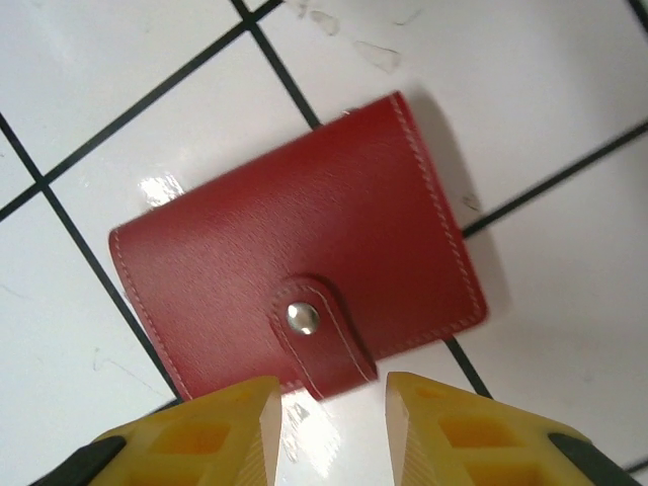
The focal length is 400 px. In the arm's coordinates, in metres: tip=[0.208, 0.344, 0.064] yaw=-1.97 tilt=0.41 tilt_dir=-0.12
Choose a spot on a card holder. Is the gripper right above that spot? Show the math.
Card holder: pixel (305, 274)
Where the gripper would land: (343, 353)
Error right in the image ~ -0.010 m
Error up in the image ~ 0.025 m
Image right, in the arm's axes = (cos(yaw), sin(yaw)) = (cos(-1.97), sin(-1.97)) = (-0.389, -0.921)
Image up, in the arm's axes = (-sin(yaw), cos(yaw)) = (0.921, -0.389)
Move = error right * image right + error up * image up = -0.010 * (-0.389, -0.921) + 0.025 * (0.921, -0.389) = (0.027, -0.001) m
Goal = tip + move = (0.208, 0.344) + (0.027, -0.001) = (0.235, 0.343) m
Distance to move = sqrt(0.027**2 + (-0.001)**2) = 0.027 m
Lined up (within 0.02 m)? 0.027 >= 0.02, so no
